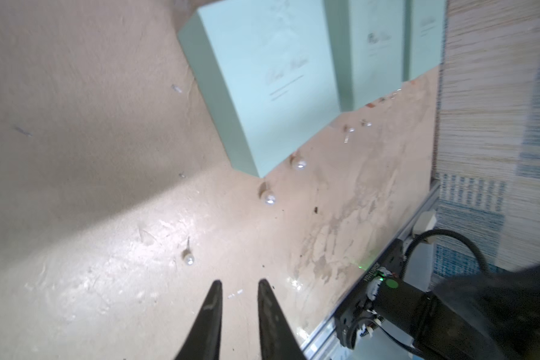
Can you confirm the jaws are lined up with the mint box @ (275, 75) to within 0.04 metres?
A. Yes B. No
B. No

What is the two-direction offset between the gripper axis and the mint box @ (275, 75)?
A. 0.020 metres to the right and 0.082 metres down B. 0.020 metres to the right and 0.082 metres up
B. 0.020 metres to the right and 0.082 metres up

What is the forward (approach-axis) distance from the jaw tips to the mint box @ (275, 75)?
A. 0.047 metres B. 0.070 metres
B. 0.070 metres

